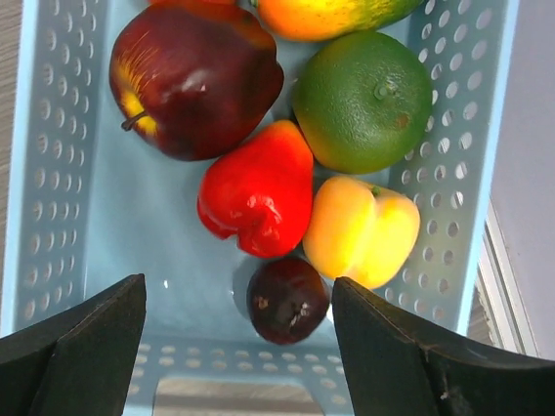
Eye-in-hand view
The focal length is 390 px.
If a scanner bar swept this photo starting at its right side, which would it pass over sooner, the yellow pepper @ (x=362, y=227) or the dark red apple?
The yellow pepper
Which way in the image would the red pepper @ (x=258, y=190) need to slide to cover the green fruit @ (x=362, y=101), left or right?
Right
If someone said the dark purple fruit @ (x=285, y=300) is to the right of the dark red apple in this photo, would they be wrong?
No
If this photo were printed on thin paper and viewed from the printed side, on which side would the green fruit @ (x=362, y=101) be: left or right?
Right
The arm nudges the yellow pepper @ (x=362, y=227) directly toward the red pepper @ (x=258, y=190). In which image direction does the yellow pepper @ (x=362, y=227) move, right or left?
Left
